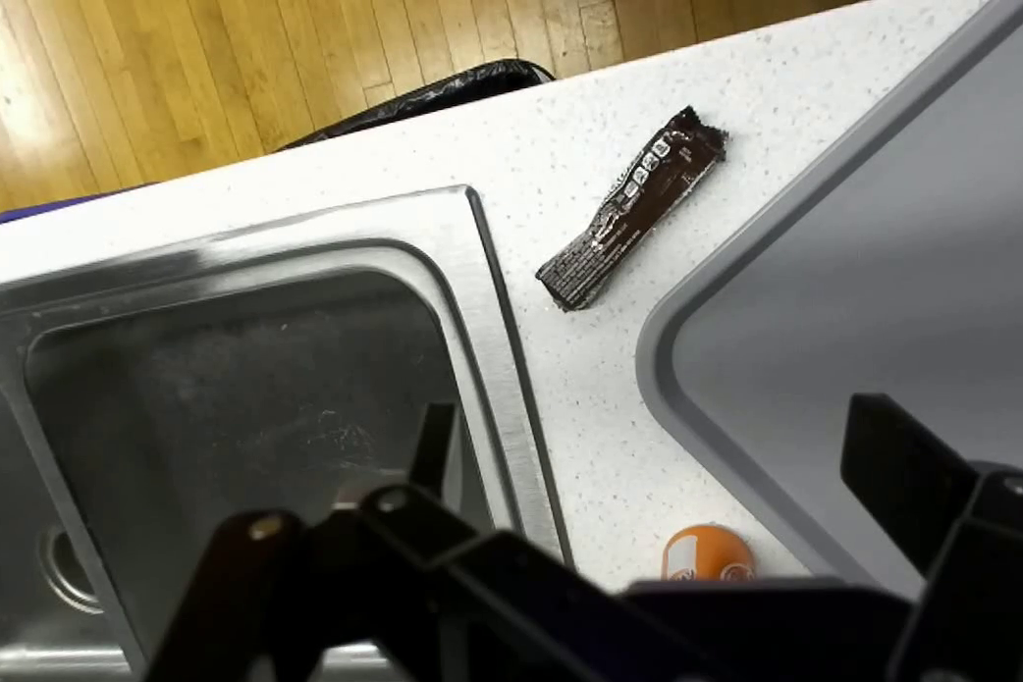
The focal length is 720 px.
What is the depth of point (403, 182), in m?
0.429
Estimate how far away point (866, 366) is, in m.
0.395
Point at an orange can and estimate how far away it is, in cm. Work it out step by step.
Position in the image: (705, 550)
Edge pixels: (664, 551), (750, 553)
Size in the image = sqrt((750 - 664)^2 + (553 - 551)^2) = 86 px
Physical size ≈ 5.2 cm
Distance from the camera = focal length * physical size / size in the image = 720 * 5.2 / 86 = 43.5 cm
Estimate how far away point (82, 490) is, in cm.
61.4
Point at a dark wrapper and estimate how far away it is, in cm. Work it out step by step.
Position in the image: (683, 150)
Edge pixels: (551, 294), (708, 126)
Size in the image = sqrt((708 - 551)^2 + (294 - 126)^2) = 230 px
Physical size ≈ 12.0 cm
Distance from the camera = focal length * physical size / size in the image = 720 * 12.0 / 230 = 37.6 cm
